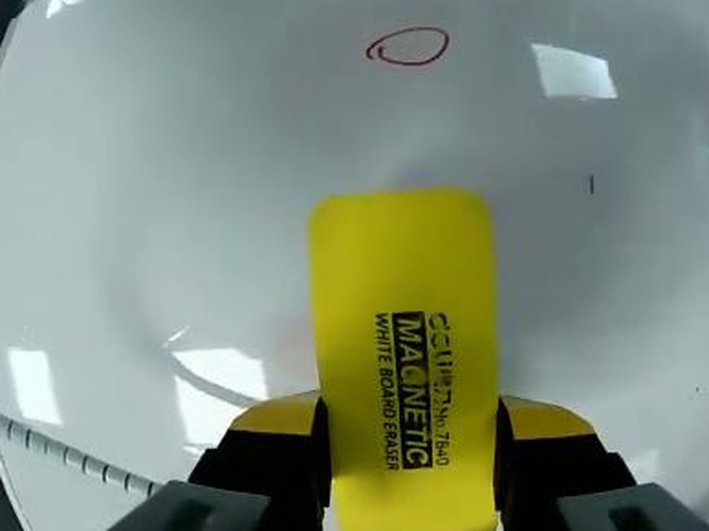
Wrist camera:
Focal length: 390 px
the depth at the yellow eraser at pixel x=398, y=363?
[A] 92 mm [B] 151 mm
[A]
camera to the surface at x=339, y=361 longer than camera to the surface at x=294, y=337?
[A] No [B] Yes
[A]
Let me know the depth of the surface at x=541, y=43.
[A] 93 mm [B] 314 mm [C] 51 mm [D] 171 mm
[D]
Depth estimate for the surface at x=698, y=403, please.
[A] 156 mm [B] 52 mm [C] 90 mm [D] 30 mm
[A]
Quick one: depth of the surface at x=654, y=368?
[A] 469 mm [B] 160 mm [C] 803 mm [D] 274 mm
[B]
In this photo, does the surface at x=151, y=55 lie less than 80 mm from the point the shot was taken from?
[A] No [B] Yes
[A]
